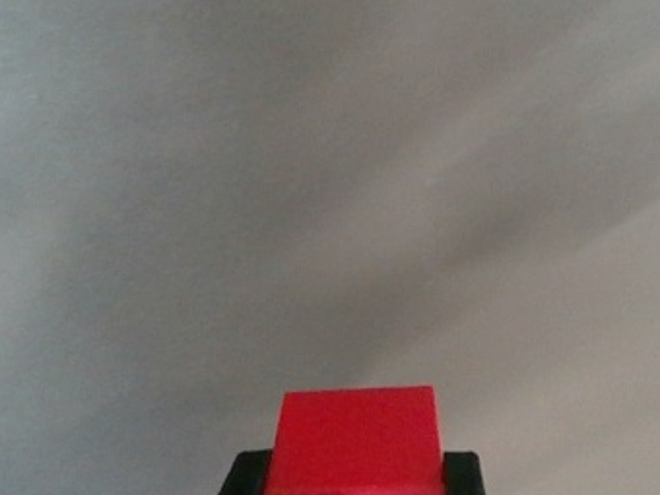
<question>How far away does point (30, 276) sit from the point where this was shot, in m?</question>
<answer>0.237</answer>
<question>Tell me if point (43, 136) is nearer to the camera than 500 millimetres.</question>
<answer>yep</answer>
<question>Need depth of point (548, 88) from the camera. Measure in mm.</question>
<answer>197</answer>
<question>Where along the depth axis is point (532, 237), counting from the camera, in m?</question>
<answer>0.225</answer>
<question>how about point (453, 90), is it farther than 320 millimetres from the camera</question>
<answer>nope</answer>
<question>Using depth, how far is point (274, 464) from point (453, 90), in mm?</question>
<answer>106</answer>
